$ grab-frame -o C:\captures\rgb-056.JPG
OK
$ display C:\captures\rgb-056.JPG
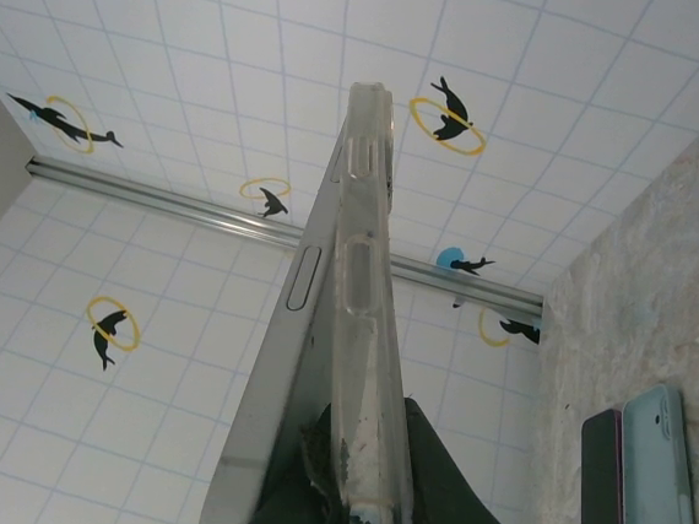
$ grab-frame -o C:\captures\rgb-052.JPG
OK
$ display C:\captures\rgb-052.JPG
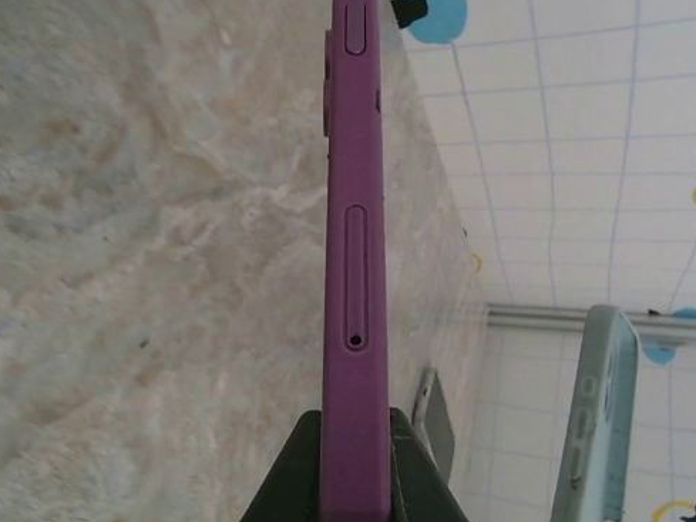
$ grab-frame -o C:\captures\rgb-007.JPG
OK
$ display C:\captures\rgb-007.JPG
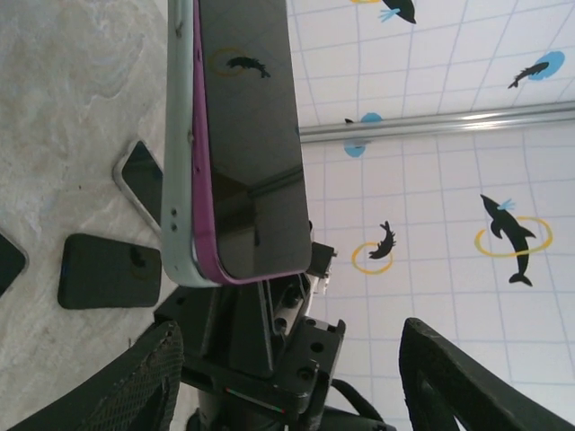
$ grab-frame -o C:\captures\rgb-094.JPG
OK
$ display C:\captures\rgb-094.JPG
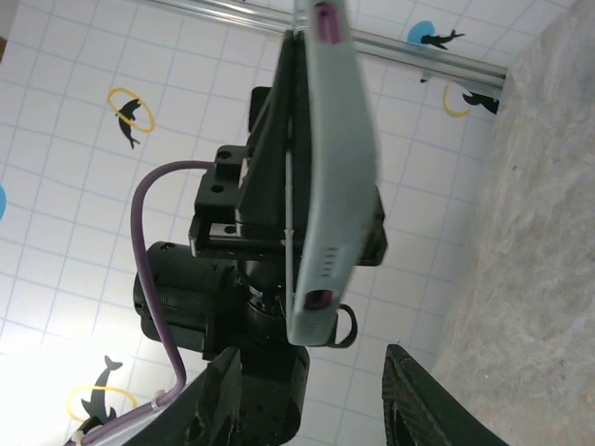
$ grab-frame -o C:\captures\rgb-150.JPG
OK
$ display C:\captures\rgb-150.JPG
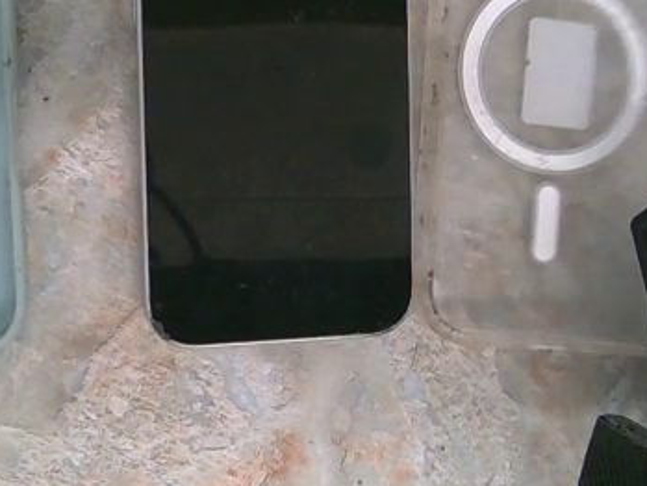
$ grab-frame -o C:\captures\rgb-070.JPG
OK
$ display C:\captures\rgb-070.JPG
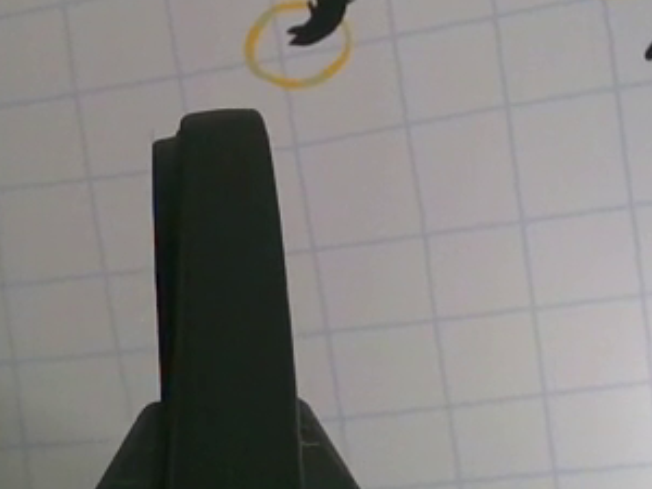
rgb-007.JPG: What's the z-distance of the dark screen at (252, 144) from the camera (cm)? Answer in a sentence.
Seen from the camera, the dark screen at (252, 144) lies at a depth of 12.8 cm.
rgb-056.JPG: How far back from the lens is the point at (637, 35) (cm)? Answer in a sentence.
The point at (637, 35) has a depth from the camera of 41.1 cm.
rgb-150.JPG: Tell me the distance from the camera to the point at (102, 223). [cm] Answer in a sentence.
The camera is separated from the point at (102, 223) by 17.9 cm.
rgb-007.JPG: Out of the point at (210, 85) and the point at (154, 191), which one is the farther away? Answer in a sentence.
Measured from the camera, the farther of the point at (210, 85) and the point at (154, 191) is the point at (154, 191).
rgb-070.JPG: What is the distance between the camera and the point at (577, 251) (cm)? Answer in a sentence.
The distance from the camera to the point at (577, 251) is 66.2 cm.
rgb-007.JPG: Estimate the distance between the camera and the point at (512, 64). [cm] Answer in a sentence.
The distance from the camera to the point at (512, 64) comes out to 61.7 cm.
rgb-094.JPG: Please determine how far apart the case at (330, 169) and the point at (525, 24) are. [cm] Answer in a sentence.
The 3D distance between the case at (330, 169) and the point at (525, 24) comes to 68.3 cm.
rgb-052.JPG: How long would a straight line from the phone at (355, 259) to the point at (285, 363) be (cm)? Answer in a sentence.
In the real scene, the phone at (355, 259) and the point at (285, 363) are separated by 25.5 cm, point to point.
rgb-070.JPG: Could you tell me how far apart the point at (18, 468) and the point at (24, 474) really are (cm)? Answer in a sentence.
The distance of the point at (18, 468) from the point at (24, 474) is about 0.8 cm.
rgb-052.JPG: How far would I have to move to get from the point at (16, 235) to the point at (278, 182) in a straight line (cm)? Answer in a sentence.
A straight line from the point at (16, 235) to the point at (278, 182) would be 15.9 cm long.
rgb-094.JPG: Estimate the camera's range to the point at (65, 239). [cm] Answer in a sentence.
Looking through the camera, the point at (65, 239) is about 73.5 cm away.
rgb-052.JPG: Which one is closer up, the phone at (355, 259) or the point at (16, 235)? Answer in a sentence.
Comparing how far the phone at (355, 259) and the point at (16, 235) are from the camera, the nearer is the phone at (355, 259).
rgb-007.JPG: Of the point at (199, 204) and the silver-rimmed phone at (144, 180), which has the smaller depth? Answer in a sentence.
Comparing the point at (199, 204) and the silver-rimmed phone at (144, 180), the smaller distance from the camera belongs to the point at (199, 204).
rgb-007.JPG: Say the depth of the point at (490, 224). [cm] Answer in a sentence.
Relative to the camera, the point at (490, 224) sits at a depth of 68.7 cm.
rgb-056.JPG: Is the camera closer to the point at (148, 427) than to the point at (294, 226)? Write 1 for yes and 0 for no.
1
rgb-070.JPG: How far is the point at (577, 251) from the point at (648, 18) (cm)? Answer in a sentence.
Measured in 3D, the distance from the point at (577, 251) to the point at (648, 18) is 17.6 cm.
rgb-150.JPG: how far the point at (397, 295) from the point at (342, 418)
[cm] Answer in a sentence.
The point at (397, 295) and the point at (342, 418) sit about 3.7 cm from each other.
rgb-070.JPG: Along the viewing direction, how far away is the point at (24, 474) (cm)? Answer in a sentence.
The distance between the lens and the point at (24, 474) is 70.5 cm.
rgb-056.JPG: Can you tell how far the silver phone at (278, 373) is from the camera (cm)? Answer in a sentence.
The silver phone at (278, 373) lies at roughly 8.9 cm from the camera.
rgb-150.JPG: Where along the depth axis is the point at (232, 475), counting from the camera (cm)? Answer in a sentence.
Seen from the camera, the point at (232, 475) lies at a depth of 19.2 cm.
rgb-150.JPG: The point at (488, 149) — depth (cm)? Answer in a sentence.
The point at (488, 149) has a depth from the camera of 21.1 cm.
